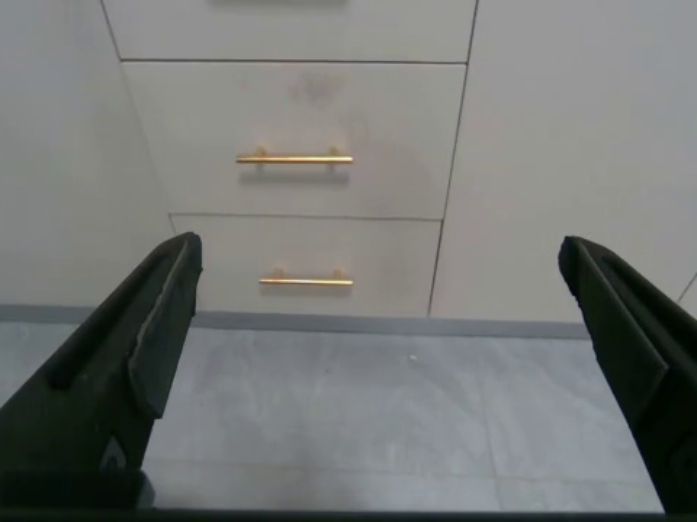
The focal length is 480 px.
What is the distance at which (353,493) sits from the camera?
70.4 cm

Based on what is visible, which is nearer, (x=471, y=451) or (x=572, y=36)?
(x=572, y=36)

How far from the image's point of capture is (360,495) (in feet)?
2.31

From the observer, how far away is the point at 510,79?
53.3 cm

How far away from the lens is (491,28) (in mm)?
499

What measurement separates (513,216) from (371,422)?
39.9 cm

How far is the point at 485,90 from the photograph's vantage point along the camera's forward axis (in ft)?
1.78

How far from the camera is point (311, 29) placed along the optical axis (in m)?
0.51

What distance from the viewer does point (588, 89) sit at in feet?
1.77

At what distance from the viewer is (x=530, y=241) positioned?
692 mm

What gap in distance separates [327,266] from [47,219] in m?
0.42

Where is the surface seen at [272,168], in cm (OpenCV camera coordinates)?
(-9.8, -12.1, 62.4)

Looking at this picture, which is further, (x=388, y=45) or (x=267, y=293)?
(x=267, y=293)

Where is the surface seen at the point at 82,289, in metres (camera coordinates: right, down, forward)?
(-0.452, 0.048, 0.813)

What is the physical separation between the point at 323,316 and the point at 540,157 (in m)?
0.47

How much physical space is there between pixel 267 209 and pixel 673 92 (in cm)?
51.5

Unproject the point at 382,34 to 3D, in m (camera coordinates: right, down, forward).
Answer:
(0.037, -0.243, 0.508)

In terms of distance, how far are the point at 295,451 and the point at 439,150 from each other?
1.654 ft

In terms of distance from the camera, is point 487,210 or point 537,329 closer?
point 487,210

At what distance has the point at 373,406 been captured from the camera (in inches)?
31.68

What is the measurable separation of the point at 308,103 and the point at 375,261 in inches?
10.31
